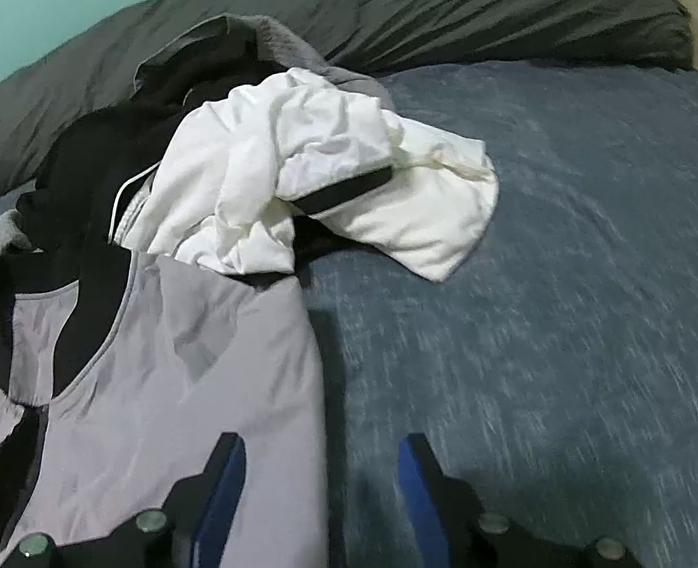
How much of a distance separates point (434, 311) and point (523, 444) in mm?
93

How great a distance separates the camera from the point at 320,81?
27.8 centimetres

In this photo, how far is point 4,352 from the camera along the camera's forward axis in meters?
0.234

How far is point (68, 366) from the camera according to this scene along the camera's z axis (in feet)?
0.727

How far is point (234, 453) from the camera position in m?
0.103

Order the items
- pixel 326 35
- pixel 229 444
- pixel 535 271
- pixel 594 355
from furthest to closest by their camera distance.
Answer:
pixel 326 35, pixel 535 271, pixel 594 355, pixel 229 444

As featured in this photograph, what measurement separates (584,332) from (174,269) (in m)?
0.261

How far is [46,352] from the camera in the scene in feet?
0.760

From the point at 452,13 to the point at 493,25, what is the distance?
0.052 metres

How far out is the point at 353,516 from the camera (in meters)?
0.166

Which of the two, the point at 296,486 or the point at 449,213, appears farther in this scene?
the point at 449,213

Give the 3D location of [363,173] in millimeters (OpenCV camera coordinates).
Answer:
(10, -70, 254)

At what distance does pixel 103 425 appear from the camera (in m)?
0.200

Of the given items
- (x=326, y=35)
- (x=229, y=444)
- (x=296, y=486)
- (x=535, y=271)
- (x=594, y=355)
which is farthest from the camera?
(x=326, y=35)

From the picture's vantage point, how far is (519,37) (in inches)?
16.93

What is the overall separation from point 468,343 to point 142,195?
0.231 meters

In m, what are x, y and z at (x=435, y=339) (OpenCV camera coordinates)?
(0.049, 0.030, 0.227)

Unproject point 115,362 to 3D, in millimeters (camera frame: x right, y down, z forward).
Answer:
(-144, 45, 223)

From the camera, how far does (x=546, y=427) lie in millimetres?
182

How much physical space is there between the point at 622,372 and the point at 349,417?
15.7 centimetres

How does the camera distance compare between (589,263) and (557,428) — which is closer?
(557,428)

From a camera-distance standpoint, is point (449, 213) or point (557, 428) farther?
point (449, 213)

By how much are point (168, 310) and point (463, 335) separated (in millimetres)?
178
